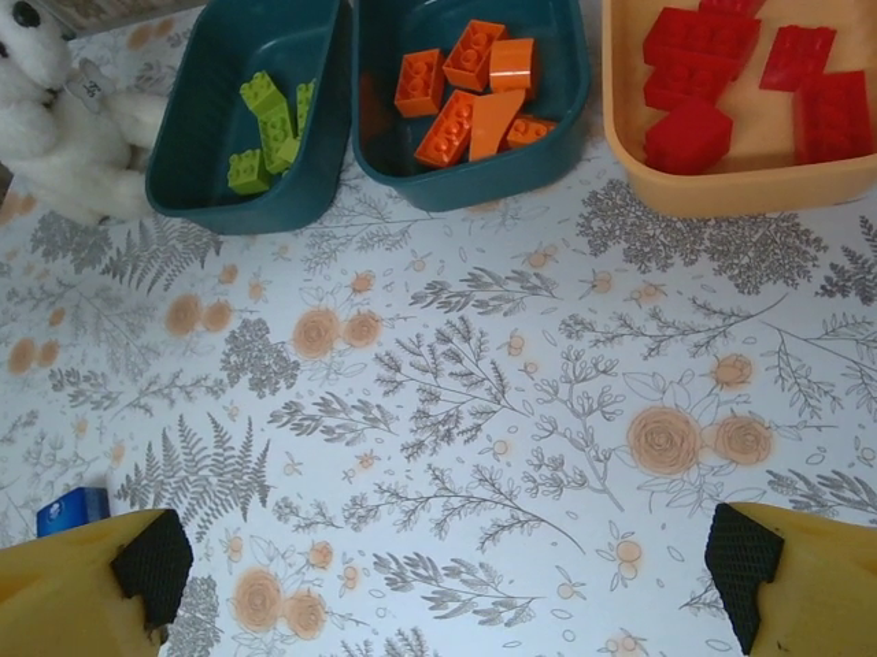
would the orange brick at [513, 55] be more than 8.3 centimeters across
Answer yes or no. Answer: no
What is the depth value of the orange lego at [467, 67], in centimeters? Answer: The orange lego at [467, 67] is at a depth of 42 centimeters.
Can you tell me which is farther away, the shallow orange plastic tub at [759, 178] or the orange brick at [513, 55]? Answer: Between the shallow orange plastic tub at [759, 178] and the orange brick at [513, 55], the more distant from the lens is the orange brick.
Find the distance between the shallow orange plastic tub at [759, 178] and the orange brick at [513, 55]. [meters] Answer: The distance of the shallow orange plastic tub at [759, 178] from the orange brick at [513, 55] is about 0.21 meters.
